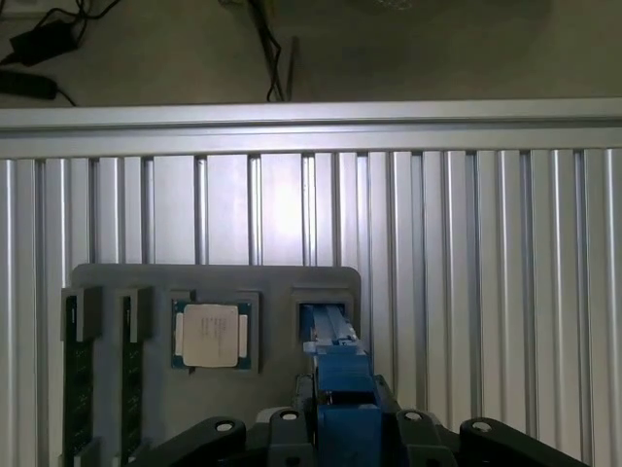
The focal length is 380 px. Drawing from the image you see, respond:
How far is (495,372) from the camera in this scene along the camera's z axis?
276 millimetres

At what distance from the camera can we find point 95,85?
1.127 m

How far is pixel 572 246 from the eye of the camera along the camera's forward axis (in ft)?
0.915

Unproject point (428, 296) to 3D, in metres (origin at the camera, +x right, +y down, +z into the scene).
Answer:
(0.086, 0.042, 0.278)

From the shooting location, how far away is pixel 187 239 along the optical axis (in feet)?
0.915

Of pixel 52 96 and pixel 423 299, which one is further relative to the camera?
pixel 52 96

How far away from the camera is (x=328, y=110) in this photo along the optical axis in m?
0.280

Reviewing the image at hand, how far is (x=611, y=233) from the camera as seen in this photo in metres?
0.279

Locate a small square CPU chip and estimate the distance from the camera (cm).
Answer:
(211, 336), 25.4 cm

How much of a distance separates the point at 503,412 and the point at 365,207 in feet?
0.588

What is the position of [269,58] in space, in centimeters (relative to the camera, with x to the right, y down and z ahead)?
(-12.0, -52.8, 112.3)

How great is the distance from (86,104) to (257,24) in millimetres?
562

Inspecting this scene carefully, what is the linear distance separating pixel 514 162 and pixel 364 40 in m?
0.988

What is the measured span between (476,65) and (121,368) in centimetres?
121.2

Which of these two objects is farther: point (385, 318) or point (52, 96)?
point (52, 96)

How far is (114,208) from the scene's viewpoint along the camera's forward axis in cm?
27.9

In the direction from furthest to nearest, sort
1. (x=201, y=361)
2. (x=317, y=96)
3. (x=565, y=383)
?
(x=317, y=96), (x=565, y=383), (x=201, y=361)

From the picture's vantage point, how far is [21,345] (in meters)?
0.278
